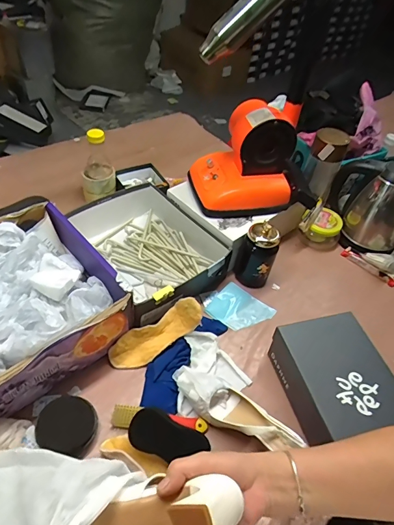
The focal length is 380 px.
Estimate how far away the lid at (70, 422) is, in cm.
61.5
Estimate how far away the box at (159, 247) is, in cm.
86.7
